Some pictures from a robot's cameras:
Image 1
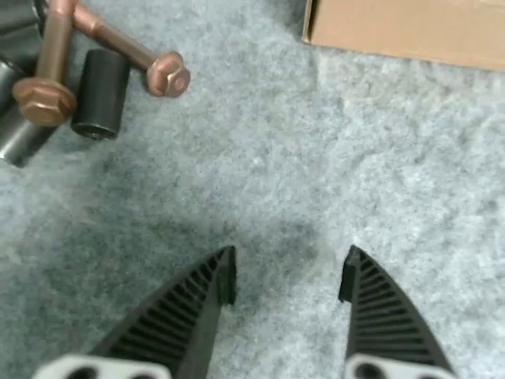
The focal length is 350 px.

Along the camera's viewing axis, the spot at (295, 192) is 0.145 metres out.
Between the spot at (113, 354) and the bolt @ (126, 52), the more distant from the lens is the bolt @ (126, 52).
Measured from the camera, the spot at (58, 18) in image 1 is 0.145 metres away.
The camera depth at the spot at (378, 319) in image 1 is 0.090 metres.
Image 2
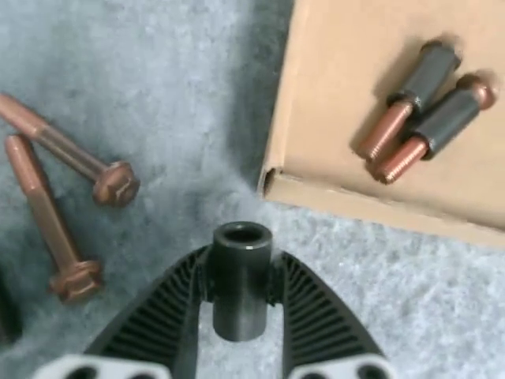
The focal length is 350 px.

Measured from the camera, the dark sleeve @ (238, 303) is 0.115 metres away.
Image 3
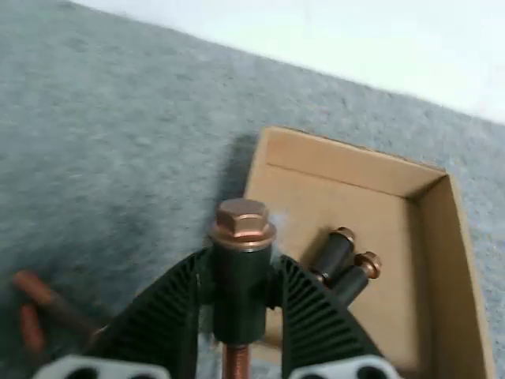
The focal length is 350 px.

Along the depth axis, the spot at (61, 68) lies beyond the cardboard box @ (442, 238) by 0.055 metres.
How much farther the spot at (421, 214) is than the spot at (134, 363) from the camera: 0.222 metres.
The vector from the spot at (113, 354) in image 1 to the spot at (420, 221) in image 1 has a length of 0.118 metres.
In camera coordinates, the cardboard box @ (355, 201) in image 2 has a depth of 0.131 metres.
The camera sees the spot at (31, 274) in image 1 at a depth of 0.137 metres.
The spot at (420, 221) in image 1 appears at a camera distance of 0.143 metres.
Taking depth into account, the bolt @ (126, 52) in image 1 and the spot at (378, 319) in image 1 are 0.141 metres apart.
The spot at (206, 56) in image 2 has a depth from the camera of 0.173 metres.
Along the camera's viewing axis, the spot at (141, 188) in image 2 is 0.154 metres out.
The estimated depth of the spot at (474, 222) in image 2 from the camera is 0.164 metres.
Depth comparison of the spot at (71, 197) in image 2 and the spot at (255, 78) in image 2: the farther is the spot at (255, 78) in image 2.
